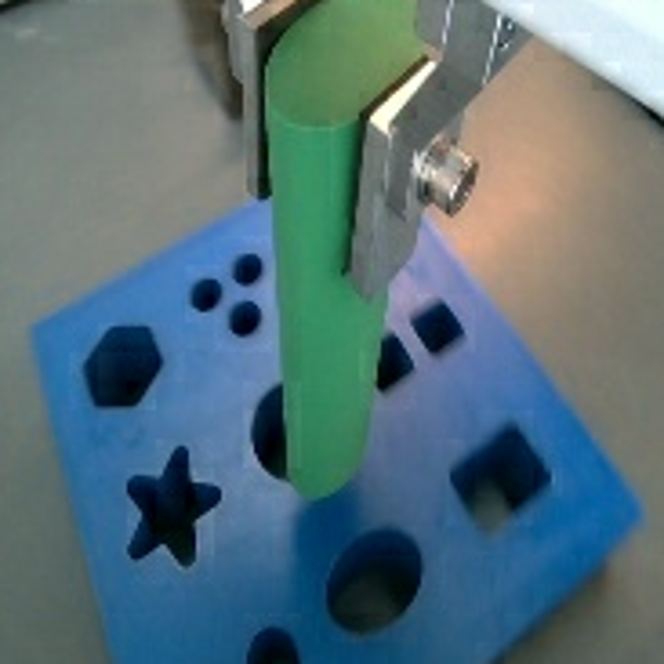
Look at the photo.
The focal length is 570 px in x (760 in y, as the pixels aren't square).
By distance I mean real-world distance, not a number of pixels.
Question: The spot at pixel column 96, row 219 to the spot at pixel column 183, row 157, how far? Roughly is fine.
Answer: 0.08m

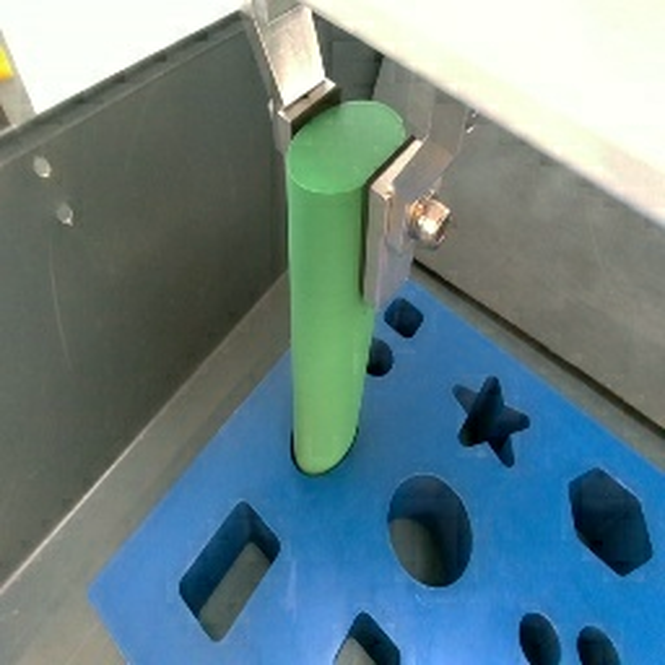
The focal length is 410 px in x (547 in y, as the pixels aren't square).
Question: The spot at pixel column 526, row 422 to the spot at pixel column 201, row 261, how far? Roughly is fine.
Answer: 0.22m

